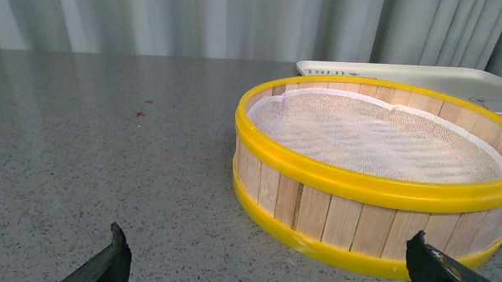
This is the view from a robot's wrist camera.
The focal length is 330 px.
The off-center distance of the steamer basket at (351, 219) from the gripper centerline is 2 inches to the right.
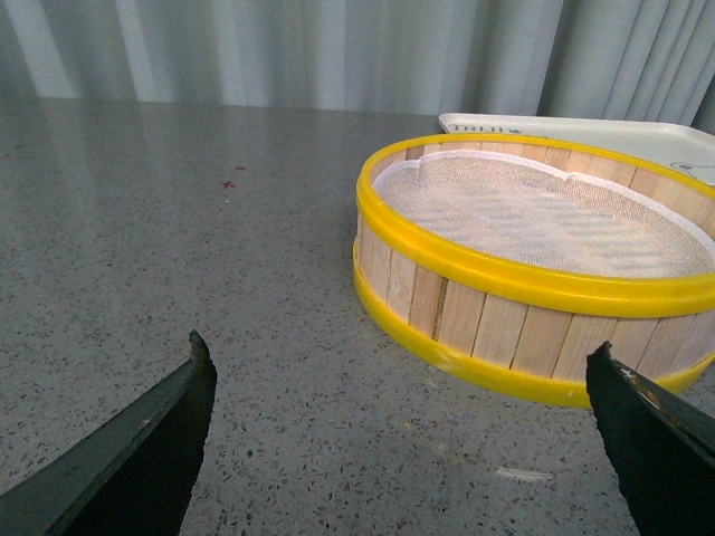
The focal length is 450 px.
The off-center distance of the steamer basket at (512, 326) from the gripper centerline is 2 inches to the right.
